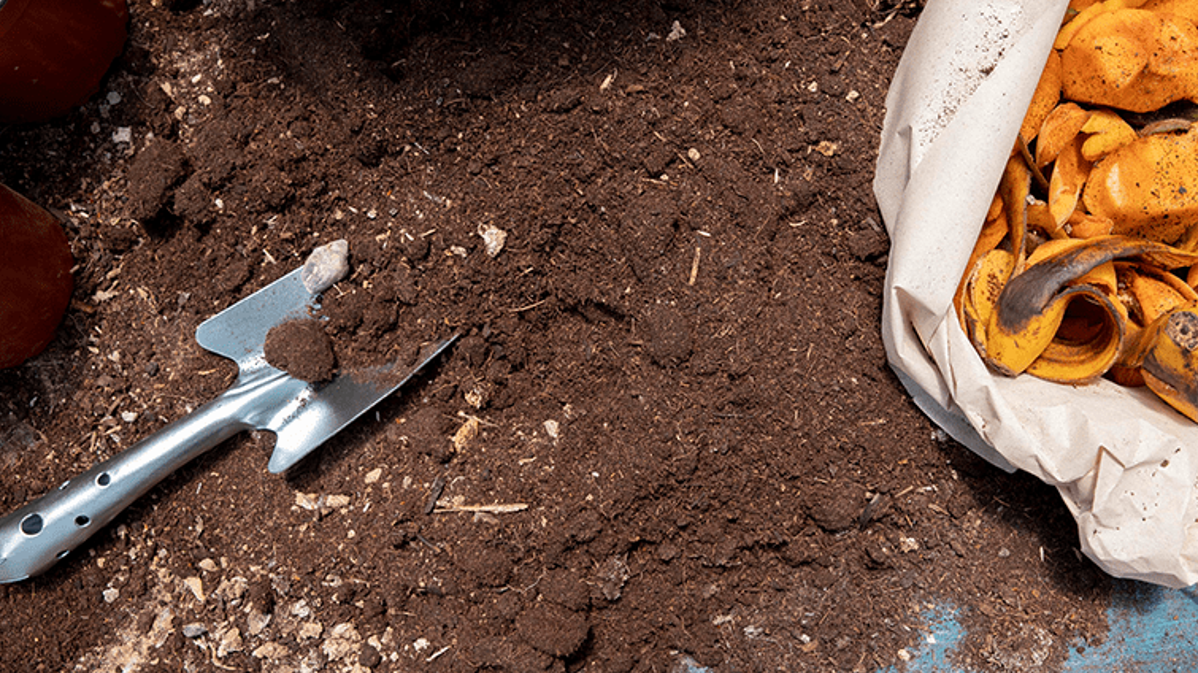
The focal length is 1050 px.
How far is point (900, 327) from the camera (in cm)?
48.4
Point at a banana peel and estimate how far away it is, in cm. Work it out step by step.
Location: (1065, 311)
Opposite edges: (990, 367), (1160, 243)
Size in the image = √((1160 − 990)² + (367 − 243)²) = 210 px
True size ≈ 9.7 cm
Depth = focal length × true size / size in the image = 1050 × 9.7 / 210 = 48.5 cm
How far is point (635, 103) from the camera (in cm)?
50.8
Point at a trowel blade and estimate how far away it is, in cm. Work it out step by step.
Location: (338, 405)
Opposite edges: (268, 459), (454, 335)
Size in the image = √((454 − 268)² + (459 − 335)²) = 224 px
True size ≈ 10.4 cm
Depth = focal length × true size / size in the image = 1050 × 10.4 / 224 = 48.8 cm
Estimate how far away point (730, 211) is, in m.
0.505
